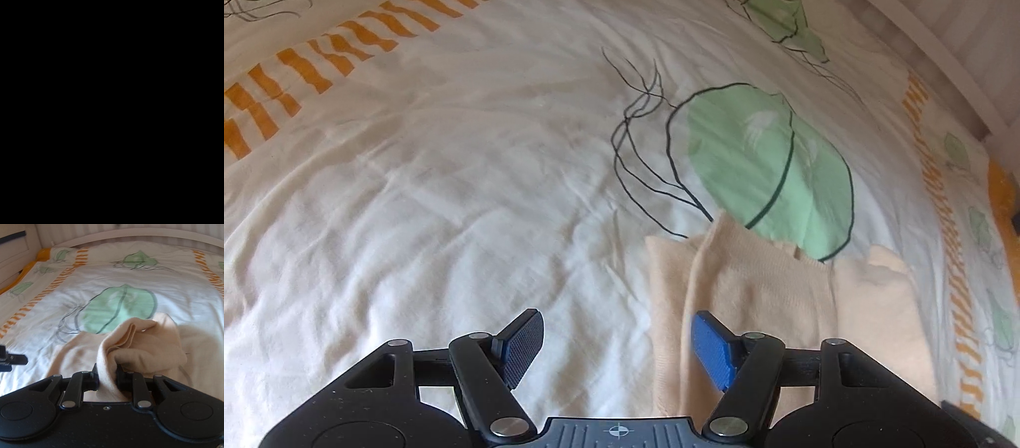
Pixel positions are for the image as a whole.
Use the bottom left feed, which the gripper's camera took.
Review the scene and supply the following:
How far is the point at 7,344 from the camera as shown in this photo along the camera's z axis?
0.33m

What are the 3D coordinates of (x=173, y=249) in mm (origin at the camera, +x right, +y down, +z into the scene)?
(418, -571, 638)

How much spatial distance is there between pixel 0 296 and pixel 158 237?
1148 millimetres

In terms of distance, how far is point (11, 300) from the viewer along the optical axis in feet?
1.71

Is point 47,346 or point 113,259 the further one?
point 113,259

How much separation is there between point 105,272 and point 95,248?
323 mm

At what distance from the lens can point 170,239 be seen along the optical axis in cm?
68.3

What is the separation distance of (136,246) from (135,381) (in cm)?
88.4

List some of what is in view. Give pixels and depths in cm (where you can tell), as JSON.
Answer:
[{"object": "bedcover", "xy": [109, 275], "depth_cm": 56.5}, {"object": "cream knitted garment", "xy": [142, 348]}]

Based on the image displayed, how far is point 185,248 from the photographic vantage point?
24.65 inches

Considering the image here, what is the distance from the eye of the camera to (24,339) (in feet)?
1.11

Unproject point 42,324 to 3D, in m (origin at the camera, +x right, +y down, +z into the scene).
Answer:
(-0.229, -0.040, 0.384)

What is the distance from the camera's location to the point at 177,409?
0.158 ft

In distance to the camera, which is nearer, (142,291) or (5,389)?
(5,389)

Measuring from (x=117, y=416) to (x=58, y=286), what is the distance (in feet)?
2.21

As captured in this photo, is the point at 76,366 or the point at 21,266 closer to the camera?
the point at 76,366

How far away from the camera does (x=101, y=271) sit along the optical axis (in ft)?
2.03

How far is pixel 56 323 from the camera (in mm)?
373
